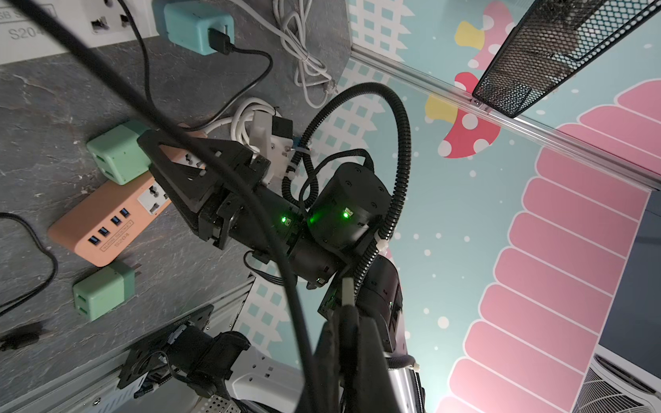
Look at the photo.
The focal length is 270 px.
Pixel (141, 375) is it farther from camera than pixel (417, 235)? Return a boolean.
false
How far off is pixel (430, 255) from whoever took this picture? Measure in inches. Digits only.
30.0
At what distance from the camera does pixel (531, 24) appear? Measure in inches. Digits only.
11.2
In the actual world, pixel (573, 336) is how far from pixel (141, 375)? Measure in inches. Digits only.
38.7
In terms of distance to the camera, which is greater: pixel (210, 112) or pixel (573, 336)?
pixel (573, 336)
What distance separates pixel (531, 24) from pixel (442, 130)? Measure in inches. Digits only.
20.1
